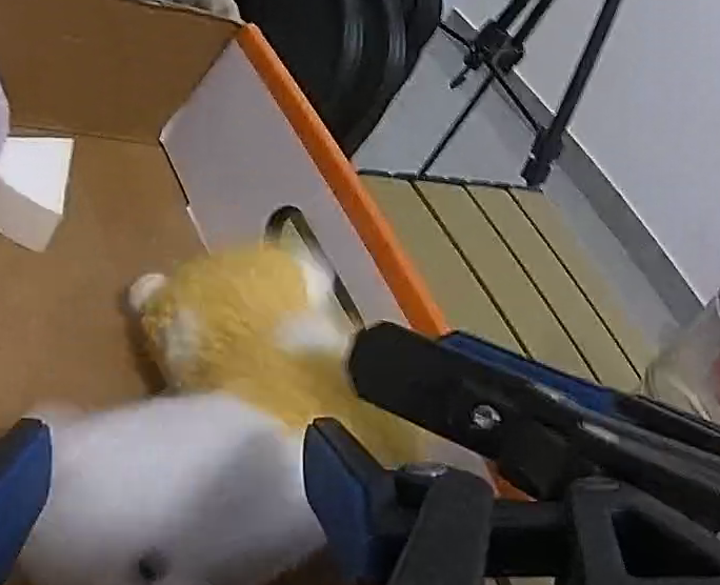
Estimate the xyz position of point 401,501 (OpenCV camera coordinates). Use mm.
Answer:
(6, 28, 105)

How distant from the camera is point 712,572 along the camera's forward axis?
3.12 inches

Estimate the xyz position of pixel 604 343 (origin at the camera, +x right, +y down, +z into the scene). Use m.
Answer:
(0.158, 0.033, 0.487)

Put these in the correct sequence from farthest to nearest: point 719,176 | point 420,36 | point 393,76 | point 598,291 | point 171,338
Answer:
point 719,176 > point 420,36 > point 598,291 > point 393,76 > point 171,338

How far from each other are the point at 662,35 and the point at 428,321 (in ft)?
6.619

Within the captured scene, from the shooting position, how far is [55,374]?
0.223 metres

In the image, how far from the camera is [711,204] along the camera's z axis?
195.9 centimetres

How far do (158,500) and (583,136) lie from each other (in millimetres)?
2179

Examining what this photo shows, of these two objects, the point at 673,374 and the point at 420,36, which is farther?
the point at 420,36

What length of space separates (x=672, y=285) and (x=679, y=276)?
3.3 centimetres

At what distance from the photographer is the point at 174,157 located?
1.065ft

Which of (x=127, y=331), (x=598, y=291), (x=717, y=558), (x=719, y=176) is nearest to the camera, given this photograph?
(x=717, y=558)

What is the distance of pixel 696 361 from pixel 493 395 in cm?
22.2

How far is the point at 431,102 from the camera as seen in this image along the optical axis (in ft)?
4.532

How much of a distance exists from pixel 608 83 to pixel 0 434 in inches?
83.80

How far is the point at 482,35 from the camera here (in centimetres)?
96.1

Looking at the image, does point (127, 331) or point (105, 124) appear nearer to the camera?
point (127, 331)

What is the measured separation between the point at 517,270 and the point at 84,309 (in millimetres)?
296

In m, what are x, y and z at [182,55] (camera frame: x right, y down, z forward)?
(-0.069, -0.095, 0.300)

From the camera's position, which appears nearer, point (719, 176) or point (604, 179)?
point (719, 176)

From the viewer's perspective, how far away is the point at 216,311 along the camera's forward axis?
0.739ft

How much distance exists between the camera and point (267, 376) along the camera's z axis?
0.694 feet

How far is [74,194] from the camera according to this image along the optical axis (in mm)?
278
